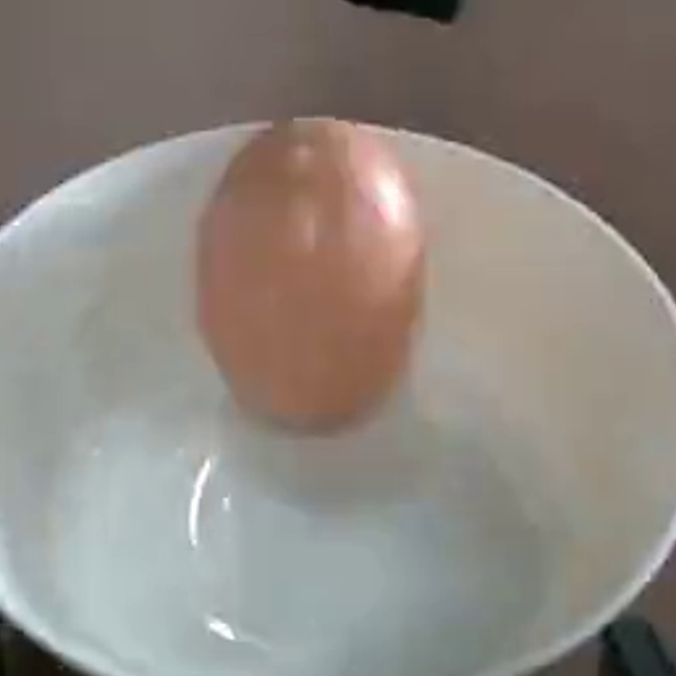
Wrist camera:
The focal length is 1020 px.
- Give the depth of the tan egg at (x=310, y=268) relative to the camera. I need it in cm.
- roughly 17.6 cm
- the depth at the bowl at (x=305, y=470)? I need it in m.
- roughly 0.192 m
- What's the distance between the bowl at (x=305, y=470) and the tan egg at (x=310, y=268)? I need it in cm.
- roughly 4.1 cm
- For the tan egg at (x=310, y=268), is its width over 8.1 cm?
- no
